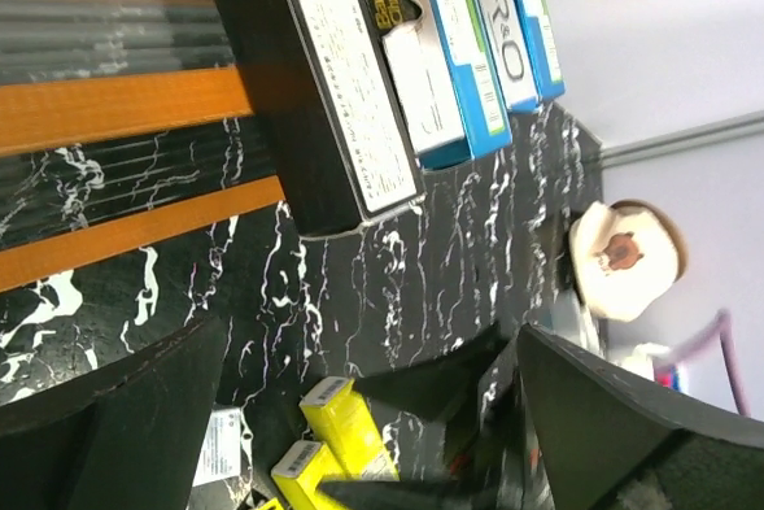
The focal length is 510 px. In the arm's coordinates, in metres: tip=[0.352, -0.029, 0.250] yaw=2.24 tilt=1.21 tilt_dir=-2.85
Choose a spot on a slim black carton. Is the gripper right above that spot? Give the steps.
Slim black carton: at (309, 60)
Where the gripper would land: (105, 345)
Gap right in the image ~ 0.001 m
Gap up in the image ~ 0.108 m
Image right, in the arm's axes = (cos(yaw), sin(yaw)) = (cos(2.24), sin(2.24)) = (-0.620, 0.784)
Image up, in the arm's axes = (-sin(yaw), cos(yaw)) = (-0.784, -0.620)
Move = gap right * image right + gap up * image up = 0.001 * (-0.620, 0.784) + 0.108 * (-0.784, -0.620) = (-0.085, -0.066) m
Target = tip + move = (0.352, -0.029) + (-0.085, -0.066) = (0.267, -0.095) m
Distance to move = sqrt((-0.085)**2 + (-0.066)**2) = 0.108 m
Lined up (within 0.02 m)? 0.108 >= 0.02, so no
